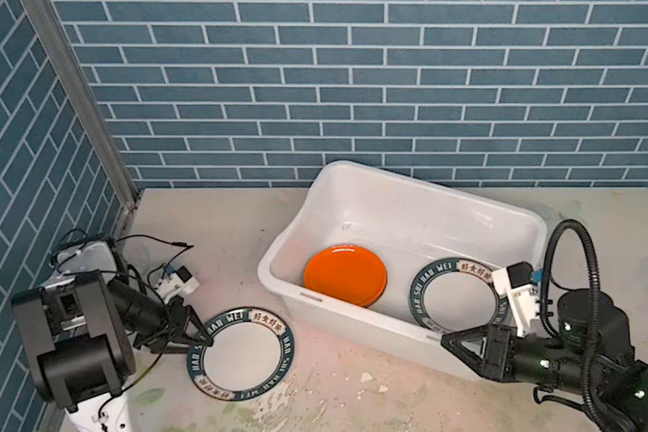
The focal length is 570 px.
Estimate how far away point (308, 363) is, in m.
0.978
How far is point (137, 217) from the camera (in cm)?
119.9
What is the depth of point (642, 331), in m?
1.022
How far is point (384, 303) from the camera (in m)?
1.041
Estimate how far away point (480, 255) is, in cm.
113.3
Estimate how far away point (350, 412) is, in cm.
92.6
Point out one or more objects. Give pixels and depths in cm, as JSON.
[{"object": "orange plate", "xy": [354, 273], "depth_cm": 106.3}]
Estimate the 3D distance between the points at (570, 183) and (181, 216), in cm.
83.4
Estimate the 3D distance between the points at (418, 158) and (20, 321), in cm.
80.0
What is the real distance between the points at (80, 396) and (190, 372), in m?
0.336
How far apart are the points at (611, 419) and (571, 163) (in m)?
0.758
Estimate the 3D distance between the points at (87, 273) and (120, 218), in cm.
63.2
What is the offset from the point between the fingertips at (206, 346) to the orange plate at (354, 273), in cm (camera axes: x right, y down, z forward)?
25.1, -12.0, 8.2
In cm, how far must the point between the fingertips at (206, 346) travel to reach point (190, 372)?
5.3
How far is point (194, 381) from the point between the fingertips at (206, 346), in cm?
6.6
